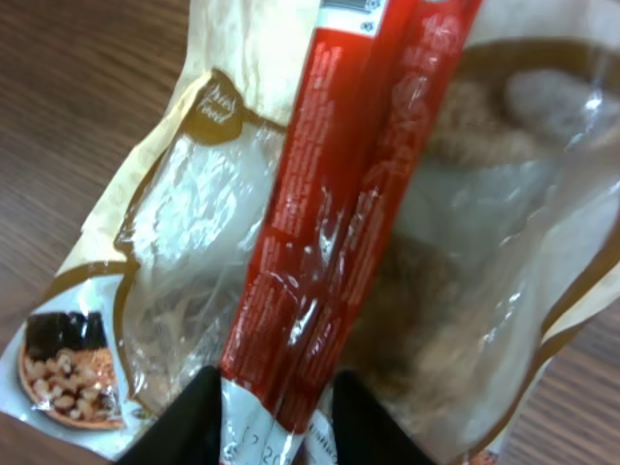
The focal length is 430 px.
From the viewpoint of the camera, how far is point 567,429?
0.116m

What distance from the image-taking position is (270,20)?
109 mm

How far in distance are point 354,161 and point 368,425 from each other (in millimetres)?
50

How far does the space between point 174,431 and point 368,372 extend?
6.1 cm

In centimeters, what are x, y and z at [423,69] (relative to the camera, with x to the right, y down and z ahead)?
(2.2, -3.2, 8.5)

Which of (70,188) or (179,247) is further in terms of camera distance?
(70,188)

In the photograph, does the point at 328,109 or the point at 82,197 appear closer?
the point at 328,109

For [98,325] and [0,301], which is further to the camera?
[0,301]

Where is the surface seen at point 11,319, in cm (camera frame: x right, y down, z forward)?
(-13.3, 3.9, 18.2)

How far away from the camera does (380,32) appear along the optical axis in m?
0.084

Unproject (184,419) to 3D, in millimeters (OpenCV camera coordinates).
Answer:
(-20, 30, 67)

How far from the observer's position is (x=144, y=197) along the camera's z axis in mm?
129

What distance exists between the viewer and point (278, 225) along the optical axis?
97mm

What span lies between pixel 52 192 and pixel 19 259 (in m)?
0.037

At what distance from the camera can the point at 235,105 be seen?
121 millimetres

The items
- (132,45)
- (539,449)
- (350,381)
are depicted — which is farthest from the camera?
(132,45)

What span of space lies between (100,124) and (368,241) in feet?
0.378

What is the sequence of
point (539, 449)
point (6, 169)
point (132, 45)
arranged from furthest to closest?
point (6, 169) > point (132, 45) > point (539, 449)

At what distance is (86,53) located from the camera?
0.151 metres

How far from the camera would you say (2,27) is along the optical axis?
162 mm

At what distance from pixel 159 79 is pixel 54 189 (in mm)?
65

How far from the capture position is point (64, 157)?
16.0cm

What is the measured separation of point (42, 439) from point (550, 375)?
20.4 centimetres
